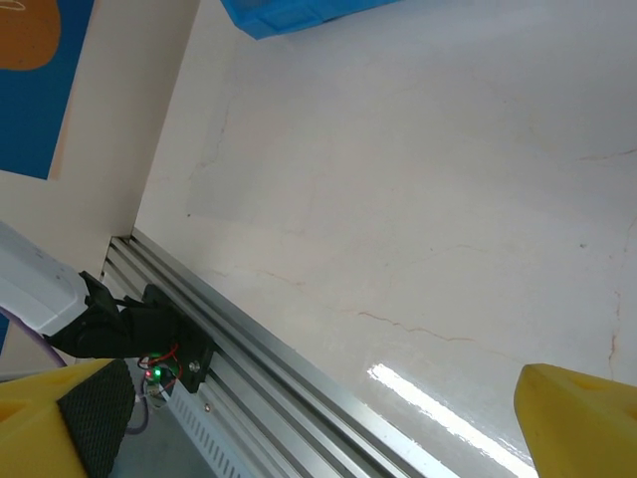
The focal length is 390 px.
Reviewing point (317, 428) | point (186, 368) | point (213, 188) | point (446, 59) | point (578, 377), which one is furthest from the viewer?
point (213, 188)

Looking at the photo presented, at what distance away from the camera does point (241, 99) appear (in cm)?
51.1

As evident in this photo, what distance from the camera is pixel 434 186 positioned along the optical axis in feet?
0.985

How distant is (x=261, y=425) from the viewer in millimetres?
391

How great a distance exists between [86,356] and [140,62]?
527 mm

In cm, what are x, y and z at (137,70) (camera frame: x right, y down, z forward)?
(-32.0, -30.3, 69.5)

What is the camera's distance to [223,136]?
526 millimetres

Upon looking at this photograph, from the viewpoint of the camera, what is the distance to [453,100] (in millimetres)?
301

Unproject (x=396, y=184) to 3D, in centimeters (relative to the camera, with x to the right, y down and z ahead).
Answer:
(6.6, -4.5, 32.4)

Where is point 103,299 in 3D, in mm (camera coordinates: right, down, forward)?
(-239, 67, 435)

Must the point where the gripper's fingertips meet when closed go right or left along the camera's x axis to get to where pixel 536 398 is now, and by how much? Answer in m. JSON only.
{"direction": "right", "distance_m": 0.047}

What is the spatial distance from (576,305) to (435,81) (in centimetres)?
19.6

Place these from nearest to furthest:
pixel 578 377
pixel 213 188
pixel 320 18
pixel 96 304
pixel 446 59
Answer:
pixel 578 377 → pixel 446 59 → pixel 320 18 → pixel 96 304 → pixel 213 188

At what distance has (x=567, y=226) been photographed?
9.26 inches

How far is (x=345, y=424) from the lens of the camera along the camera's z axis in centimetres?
32.3

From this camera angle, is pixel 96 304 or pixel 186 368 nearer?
pixel 96 304

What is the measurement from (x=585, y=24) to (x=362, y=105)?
0.174m

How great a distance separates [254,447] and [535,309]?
300mm

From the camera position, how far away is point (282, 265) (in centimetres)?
40.5

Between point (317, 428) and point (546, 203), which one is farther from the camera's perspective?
point (317, 428)

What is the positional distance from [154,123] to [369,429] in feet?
2.200

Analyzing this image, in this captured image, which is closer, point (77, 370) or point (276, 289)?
point (77, 370)

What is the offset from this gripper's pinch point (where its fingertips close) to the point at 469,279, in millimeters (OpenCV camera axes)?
(105, -6, 177)

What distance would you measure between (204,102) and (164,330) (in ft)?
1.091

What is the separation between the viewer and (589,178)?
0.231 meters

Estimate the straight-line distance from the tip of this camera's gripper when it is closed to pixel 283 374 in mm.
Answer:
308

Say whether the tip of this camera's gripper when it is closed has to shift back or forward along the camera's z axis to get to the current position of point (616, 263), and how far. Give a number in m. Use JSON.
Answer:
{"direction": "forward", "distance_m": 0.122}
